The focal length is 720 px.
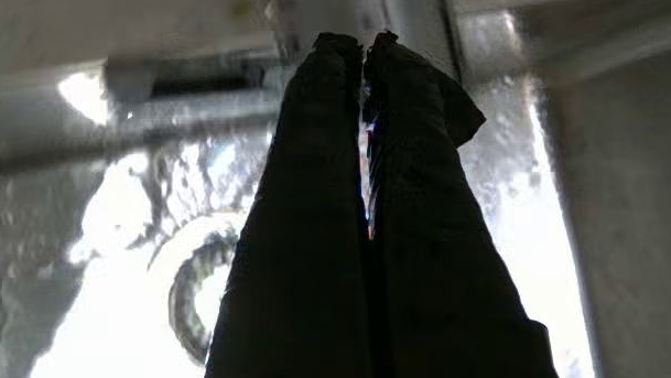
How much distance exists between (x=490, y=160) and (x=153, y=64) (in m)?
0.318

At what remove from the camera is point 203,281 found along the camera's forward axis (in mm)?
446

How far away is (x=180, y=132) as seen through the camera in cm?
43.4

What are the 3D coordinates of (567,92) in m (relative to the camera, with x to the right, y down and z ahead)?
(0.148, -0.063, 0.463)

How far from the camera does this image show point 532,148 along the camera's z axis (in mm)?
501

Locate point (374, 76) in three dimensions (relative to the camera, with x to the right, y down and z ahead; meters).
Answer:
(0.007, -0.021, 0.130)

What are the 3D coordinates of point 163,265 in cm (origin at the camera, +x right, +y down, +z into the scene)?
(-10.5, 4.6, 43.8)

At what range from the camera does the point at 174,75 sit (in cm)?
23.3

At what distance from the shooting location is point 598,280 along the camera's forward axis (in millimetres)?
487

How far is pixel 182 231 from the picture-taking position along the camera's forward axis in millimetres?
441

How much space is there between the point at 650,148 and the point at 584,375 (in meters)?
0.177

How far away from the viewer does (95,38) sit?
21.7cm

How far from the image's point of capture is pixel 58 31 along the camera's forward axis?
0.213m

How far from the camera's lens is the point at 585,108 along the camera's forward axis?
1.489 feet
